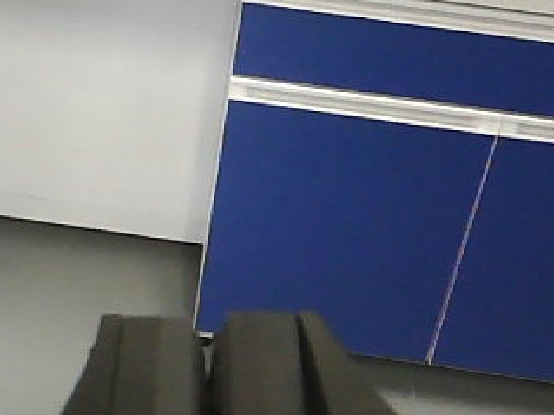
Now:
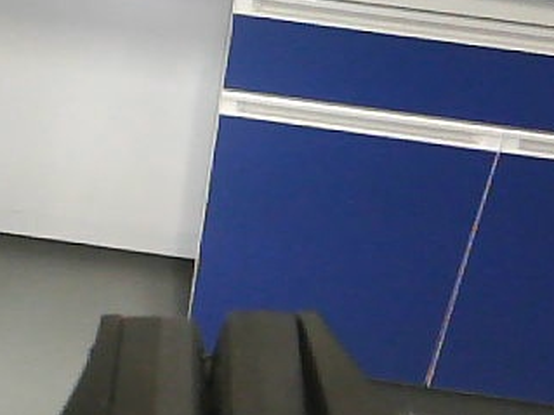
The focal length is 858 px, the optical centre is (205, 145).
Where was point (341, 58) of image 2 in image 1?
[346, 45]
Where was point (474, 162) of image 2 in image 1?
[474, 146]
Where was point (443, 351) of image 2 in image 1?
[444, 330]
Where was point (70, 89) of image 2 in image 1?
[82, 78]
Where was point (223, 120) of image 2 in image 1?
[232, 105]
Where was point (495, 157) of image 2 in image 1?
[494, 141]
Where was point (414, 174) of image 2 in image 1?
[416, 158]
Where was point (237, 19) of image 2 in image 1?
[245, 8]
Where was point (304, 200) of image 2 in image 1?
[310, 183]
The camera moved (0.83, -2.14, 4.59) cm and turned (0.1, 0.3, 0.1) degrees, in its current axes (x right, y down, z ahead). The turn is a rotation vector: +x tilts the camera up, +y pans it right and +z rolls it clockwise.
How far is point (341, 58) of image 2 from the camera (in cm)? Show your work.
Match in image 1: (346, 45)
Lens distortion: small
With the camera's turn undone = (346, 45) rotated by (-0.1, -0.3, -0.1) degrees = (341, 46)
Parallax in y = 46 - 58 = -12 px
Pixels from centre = 46 - 145 = -99 px
Depth = (focal length * move down - pixels from centre * move ahead) / parallax = (858 * (-2.14) - (-99) * 4.59) / (-12) = (-1836.12 - (-454.41)) / (-12) = -1381.71 / (-12) = 115.1 cm
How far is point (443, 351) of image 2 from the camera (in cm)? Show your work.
Match in image 1: (444, 330)
Lens distortion: small
With the camera's turn undone = (444, 330) rotated by (-0.1, -0.3, -0.1) degrees = (440, 331)
Parallax in y = 331 - 351 = -20 px
Pixels from centre = 331 - 145 = 186 px
Depth = (focal length * move down - pixels from centre * move ahead) / parallax = (858 * (-2.14) - 186 * 4.59) / (-20) = (-1836.12 - 853.74) / (-20) = -2689.86 / (-20) = 134.5 cm
